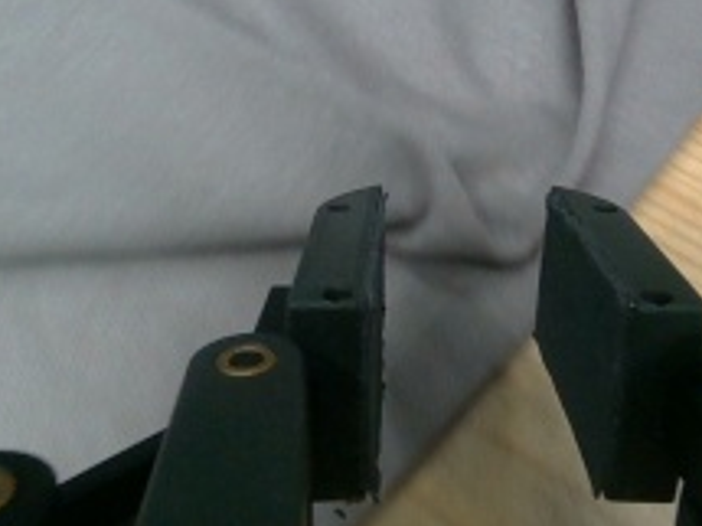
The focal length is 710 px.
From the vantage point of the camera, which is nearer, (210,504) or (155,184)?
(210,504)

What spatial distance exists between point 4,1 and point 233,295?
0.291 ft

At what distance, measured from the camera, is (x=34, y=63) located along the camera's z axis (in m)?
0.136

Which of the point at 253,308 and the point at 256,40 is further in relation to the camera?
the point at 256,40

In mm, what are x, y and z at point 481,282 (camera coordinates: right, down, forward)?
(20, 3, 107)

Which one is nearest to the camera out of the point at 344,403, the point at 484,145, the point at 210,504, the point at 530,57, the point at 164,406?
the point at 210,504

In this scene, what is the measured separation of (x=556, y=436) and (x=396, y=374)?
28 millimetres

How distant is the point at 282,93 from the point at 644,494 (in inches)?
3.52

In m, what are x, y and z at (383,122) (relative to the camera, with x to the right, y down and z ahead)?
(0.006, -0.025, 0.125)

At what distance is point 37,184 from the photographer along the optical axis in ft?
0.383

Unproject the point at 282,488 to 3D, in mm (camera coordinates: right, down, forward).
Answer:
(-5, 17, 56)

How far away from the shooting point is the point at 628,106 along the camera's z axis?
0.462 feet

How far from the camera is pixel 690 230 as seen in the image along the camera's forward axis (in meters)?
0.129

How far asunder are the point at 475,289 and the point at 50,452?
6.2 cm

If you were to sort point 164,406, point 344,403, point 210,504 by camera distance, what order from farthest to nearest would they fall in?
point 164,406, point 344,403, point 210,504

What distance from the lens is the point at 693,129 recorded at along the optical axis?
0.454 ft

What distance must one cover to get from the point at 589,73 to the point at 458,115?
0.112ft

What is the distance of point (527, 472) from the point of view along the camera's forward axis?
0.369 feet

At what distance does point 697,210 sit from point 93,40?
0.398ft

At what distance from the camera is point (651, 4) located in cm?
15.2

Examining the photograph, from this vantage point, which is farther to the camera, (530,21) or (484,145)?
(530,21)

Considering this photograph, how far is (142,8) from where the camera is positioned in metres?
0.144

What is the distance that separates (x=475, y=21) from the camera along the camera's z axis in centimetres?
14.9
